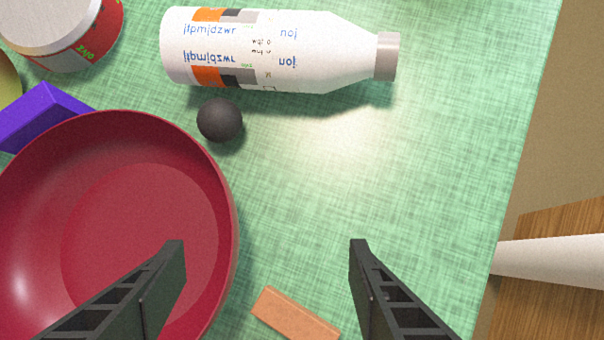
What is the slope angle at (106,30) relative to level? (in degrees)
~90°

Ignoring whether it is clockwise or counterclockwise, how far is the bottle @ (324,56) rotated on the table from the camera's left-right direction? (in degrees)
~7°

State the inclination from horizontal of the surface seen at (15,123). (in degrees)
~1°

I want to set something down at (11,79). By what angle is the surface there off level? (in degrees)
~90°

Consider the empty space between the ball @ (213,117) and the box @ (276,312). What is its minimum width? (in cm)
~9.6 cm

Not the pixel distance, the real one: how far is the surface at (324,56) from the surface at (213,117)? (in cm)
~7.8 cm

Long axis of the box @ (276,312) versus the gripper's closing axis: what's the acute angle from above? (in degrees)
~31°

